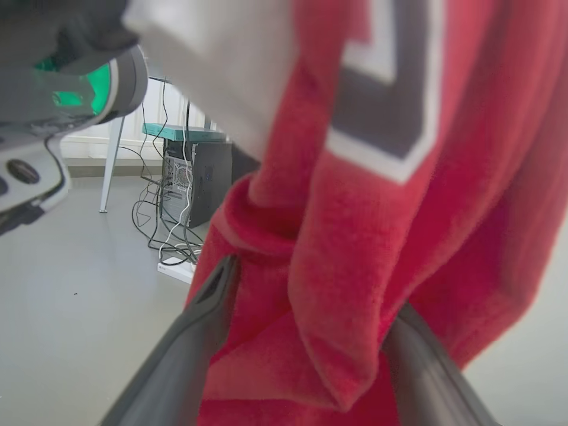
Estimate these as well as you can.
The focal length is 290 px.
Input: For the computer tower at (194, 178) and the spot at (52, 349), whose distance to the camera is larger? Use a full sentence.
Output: Of the computer tower at (194, 178) and the spot at (52, 349), the more distant from the viewpoint is the computer tower at (194, 178).
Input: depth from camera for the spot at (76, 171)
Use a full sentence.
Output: The spot at (76, 171) has a depth from the camera of 1914mm.
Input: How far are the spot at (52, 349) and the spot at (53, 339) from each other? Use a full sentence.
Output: The spot at (53, 339) lies at a distance from the spot at (52, 349) of about 37mm.
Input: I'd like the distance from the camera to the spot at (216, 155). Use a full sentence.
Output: By my estimate, the spot at (216, 155) is 1500mm from the camera.
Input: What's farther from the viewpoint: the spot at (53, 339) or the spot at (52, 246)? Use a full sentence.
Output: In this photo, of the spot at (53, 339) and the spot at (52, 246), the more distant one is the spot at (52, 246).
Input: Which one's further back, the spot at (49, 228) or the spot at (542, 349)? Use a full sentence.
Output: As for the spot at (49, 228) and the spot at (542, 349), the farther away is the spot at (49, 228).
